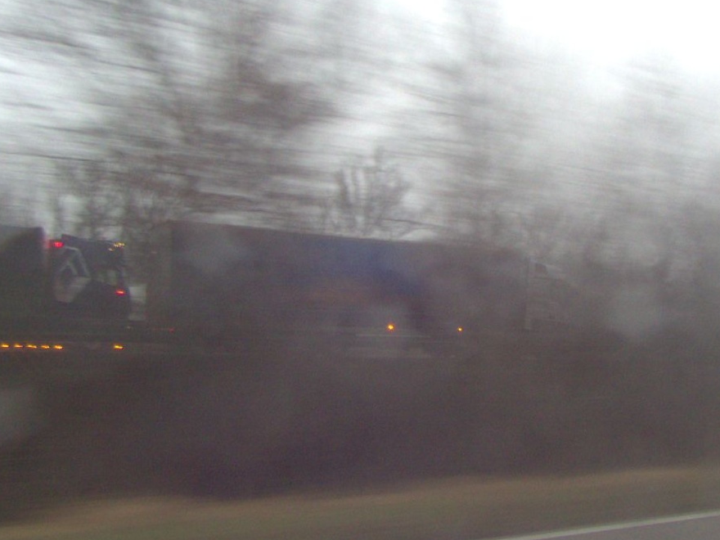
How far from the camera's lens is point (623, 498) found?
7.85 m

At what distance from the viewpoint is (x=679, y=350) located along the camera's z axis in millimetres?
16087

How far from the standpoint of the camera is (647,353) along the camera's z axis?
13.7 meters

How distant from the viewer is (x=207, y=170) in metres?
10.6

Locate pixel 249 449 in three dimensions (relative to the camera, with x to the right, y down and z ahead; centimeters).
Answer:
(-162, 253, 1166)

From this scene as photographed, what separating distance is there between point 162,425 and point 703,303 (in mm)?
9940

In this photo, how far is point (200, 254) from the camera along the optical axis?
1174cm

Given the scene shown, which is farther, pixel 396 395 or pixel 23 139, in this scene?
pixel 23 139

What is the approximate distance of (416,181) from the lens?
12.6 metres

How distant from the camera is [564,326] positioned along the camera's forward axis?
12.7 m

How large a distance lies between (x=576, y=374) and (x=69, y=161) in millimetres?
8854

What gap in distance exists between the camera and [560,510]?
7.36 m

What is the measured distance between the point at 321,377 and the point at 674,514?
16.4ft

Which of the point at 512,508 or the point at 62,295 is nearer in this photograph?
the point at 512,508

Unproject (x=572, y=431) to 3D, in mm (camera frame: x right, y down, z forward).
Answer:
(3317, 2426, 12333)

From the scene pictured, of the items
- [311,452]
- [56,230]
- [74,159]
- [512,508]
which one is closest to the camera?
[512,508]

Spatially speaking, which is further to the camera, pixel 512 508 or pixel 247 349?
pixel 247 349

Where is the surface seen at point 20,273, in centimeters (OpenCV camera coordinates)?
(-418, 6, 1014)

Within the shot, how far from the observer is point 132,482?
9.29m

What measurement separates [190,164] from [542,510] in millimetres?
6204

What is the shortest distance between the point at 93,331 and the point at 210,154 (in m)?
3.55

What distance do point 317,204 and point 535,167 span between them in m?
3.82

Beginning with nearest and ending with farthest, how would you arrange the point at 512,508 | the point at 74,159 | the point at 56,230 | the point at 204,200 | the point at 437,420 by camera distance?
the point at 512,508, the point at 204,200, the point at 437,420, the point at 74,159, the point at 56,230
